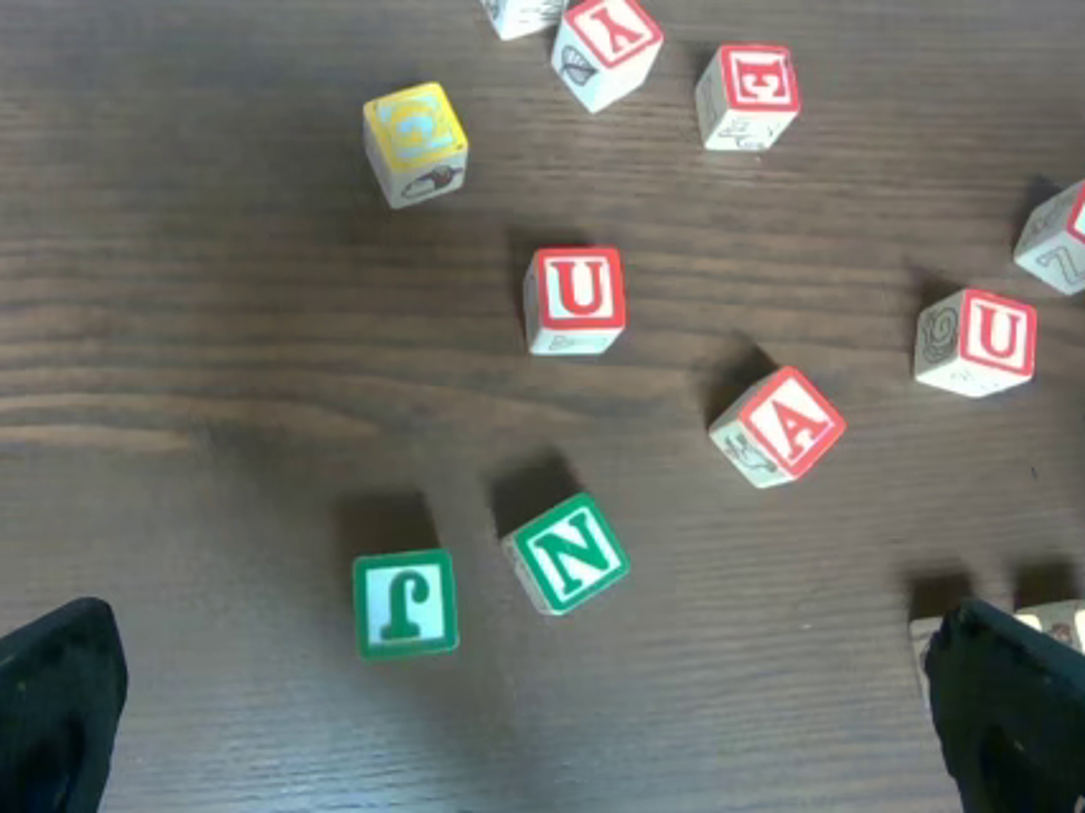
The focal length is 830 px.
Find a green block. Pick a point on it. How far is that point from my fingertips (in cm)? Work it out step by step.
Where the fingertips would meet: pixel (510, 649), depth ≈ 9.5 cm
Green block: pixel (402, 580), depth ≈ 25.3 cm
Ahead = object depth - fingertip depth = 25.3 - 9.5 = 15.8 cm
Right of the fingertips ≈ -3.5 cm
Down from the fingertips ≈ 3.5 cm
Total distance = √(ahead² + right² + down²) = √(15.8² + (-3.5)² + 3.5²) = 16.6 cm
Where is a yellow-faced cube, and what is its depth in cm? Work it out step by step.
Location: (415, 138)
Edges: (397, 92), (434, 195)
Span in pixels = √((434 - 397)² + (195 - 92)²) = 109 px
Actual span ≈ 3.9 cm
Depth = focal length × actual span / span in pixels = 830 × 3.9 / 109 = 29.7 cm
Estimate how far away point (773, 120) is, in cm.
32.5
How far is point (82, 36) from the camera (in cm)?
32.2
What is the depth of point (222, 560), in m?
0.28
